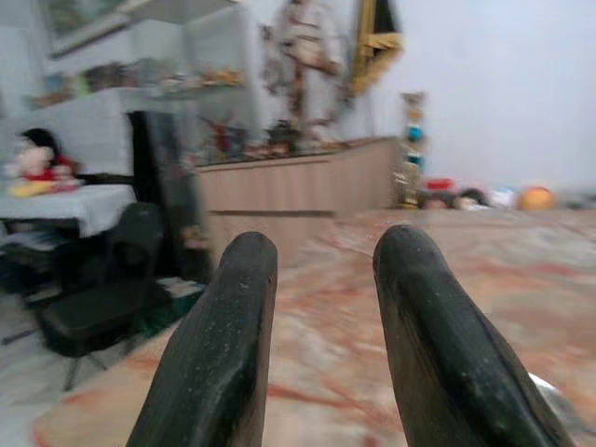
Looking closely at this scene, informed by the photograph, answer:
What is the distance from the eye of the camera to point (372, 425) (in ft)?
1.013

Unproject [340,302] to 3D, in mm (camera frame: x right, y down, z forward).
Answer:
(52, 112, 528)

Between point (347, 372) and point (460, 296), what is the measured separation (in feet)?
1.103

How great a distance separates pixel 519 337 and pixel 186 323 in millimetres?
437

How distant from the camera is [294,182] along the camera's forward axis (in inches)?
44.99

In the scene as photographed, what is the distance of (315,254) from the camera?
2.439 feet

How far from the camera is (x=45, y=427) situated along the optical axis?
1.136 feet

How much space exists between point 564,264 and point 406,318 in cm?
63.7

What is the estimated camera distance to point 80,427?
339 millimetres

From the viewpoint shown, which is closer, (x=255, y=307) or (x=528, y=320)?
(x=255, y=307)

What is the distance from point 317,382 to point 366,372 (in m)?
0.051

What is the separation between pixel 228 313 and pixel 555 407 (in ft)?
1.116

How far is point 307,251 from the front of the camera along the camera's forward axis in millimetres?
761

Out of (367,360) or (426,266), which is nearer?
(426,266)

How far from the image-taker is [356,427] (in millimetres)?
307

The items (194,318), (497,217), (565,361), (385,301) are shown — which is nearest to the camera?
(194,318)

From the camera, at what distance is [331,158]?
3.429ft

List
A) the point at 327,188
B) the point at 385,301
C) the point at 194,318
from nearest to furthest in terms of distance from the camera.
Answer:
the point at 194,318, the point at 385,301, the point at 327,188

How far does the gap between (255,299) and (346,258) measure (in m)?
0.640

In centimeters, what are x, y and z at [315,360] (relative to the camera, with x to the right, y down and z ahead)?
(1.2, 14.8, 40.0)

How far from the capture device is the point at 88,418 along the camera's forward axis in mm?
350

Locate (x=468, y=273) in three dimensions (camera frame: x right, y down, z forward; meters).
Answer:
(0.257, 0.078, 0.578)

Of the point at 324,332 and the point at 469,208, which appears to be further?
the point at 469,208
